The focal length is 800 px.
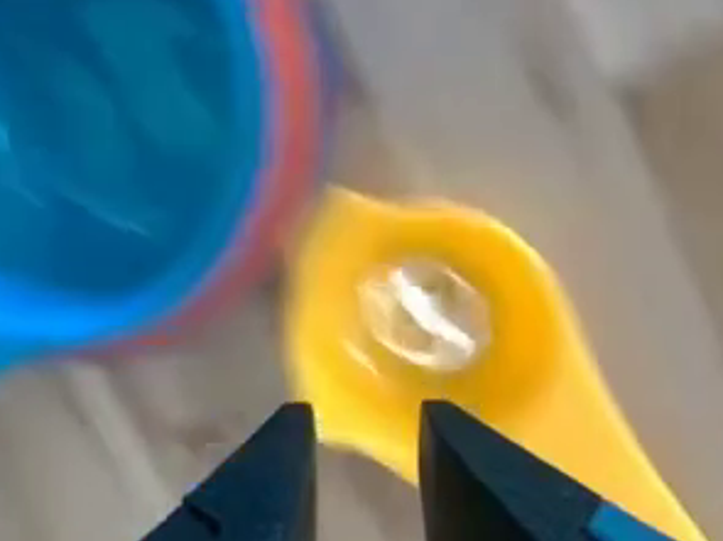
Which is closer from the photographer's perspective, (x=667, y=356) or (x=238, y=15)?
(x=238, y=15)

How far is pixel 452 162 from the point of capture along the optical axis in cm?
17.2

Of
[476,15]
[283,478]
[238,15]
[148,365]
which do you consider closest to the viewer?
[283,478]

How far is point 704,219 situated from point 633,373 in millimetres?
36

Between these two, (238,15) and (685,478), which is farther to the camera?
(685,478)

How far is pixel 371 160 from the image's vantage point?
0.569 feet

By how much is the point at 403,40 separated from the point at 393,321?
5.9cm

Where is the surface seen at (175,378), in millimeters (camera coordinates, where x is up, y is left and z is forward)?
(-26, 45, 189)

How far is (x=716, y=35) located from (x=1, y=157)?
0.453ft

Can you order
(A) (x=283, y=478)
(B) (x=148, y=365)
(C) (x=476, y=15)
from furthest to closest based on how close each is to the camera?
(B) (x=148, y=365), (C) (x=476, y=15), (A) (x=283, y=478)

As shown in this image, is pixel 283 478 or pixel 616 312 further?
pixel 616 312

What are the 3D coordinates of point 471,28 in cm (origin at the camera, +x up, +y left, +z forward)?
(4.9, -2.2, 16.6)

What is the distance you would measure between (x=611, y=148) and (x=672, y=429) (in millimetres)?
64

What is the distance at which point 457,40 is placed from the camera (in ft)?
0.547

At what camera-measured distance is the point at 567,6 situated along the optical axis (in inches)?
6.44

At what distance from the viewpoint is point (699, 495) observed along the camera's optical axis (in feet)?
0.602

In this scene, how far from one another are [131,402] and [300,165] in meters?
0.073

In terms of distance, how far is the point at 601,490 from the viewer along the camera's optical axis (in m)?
0.165

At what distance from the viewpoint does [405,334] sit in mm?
171

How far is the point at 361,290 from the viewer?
0.165 metres

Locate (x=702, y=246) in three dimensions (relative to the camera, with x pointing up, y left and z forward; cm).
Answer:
(0.5, -7.1, 17.2)

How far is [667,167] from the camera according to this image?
0.553 feet

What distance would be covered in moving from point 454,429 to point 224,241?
0.044 metres
